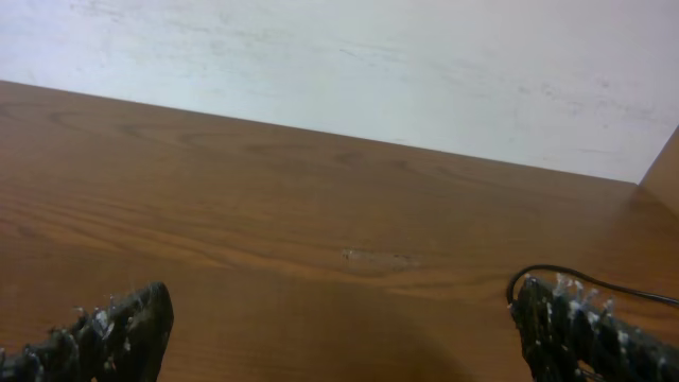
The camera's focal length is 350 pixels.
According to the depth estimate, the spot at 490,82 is 22.0 in from the camera.
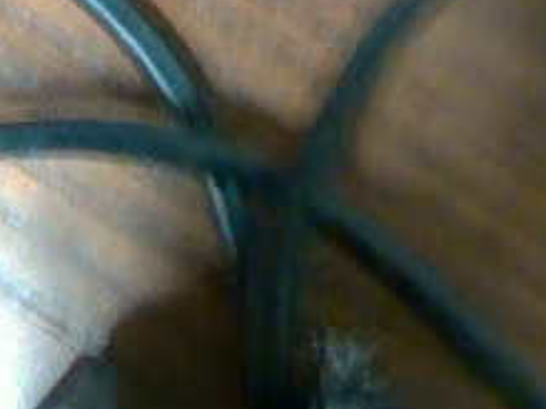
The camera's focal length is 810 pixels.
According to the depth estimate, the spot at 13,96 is 3.8 in from the camera.
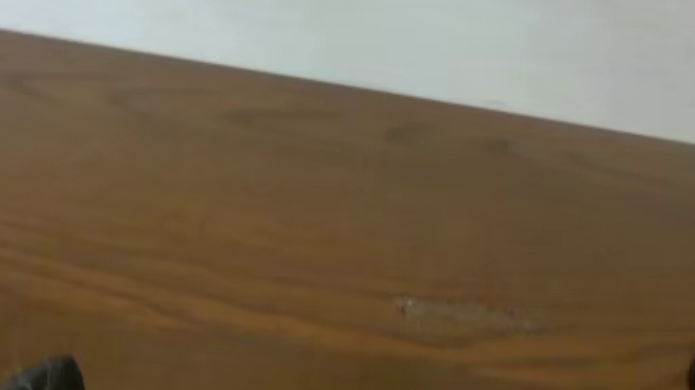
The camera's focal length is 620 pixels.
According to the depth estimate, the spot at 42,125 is 18.7 in from the camera.
